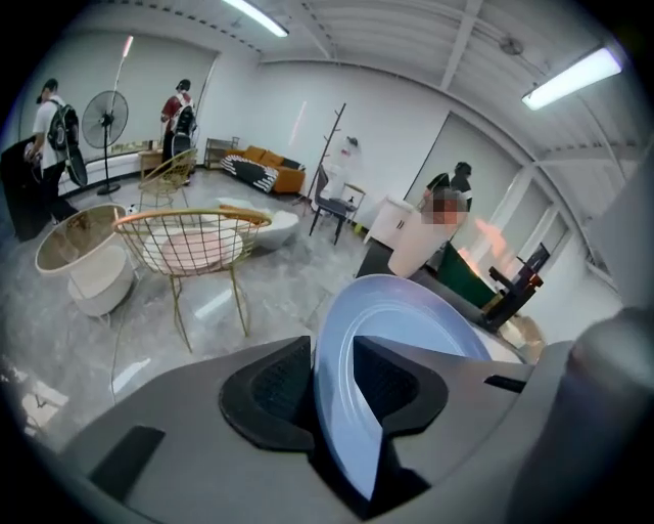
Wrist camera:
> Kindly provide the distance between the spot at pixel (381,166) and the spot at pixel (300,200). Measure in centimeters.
150.1 centimeters
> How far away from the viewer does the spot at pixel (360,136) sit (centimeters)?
207.2 centimeters
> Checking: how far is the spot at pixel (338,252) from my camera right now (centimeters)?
181.5 centimeters
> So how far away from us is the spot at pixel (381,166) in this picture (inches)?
85.8 inches
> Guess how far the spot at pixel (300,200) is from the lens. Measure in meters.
2.697 meters
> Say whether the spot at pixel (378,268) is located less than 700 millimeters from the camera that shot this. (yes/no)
Yes
